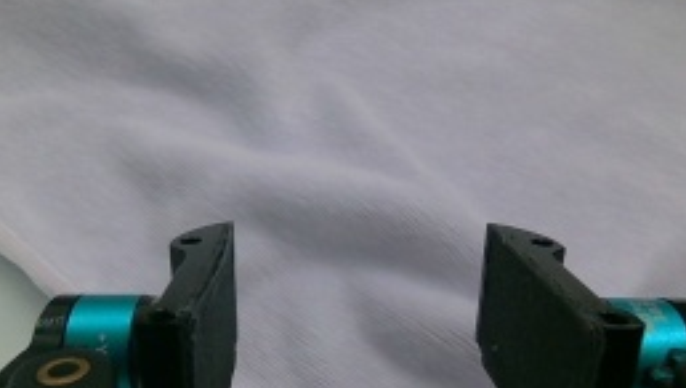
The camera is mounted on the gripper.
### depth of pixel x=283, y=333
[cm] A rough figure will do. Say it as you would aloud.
fifteen centimetres

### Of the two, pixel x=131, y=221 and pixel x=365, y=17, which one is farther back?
pixel x=365, y=17

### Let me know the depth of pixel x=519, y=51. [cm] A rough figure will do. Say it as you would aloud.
twenty-three centimetres

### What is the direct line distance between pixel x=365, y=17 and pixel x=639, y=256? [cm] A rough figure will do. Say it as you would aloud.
thirteen centimetres

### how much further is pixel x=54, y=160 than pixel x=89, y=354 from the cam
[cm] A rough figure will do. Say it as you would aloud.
eleven centimetres

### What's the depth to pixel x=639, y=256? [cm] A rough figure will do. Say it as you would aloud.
seventeen centimetres

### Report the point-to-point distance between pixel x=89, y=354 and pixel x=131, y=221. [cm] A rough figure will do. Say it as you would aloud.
eleven centimetres

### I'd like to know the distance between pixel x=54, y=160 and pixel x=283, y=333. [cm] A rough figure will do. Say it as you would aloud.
nine centimetres

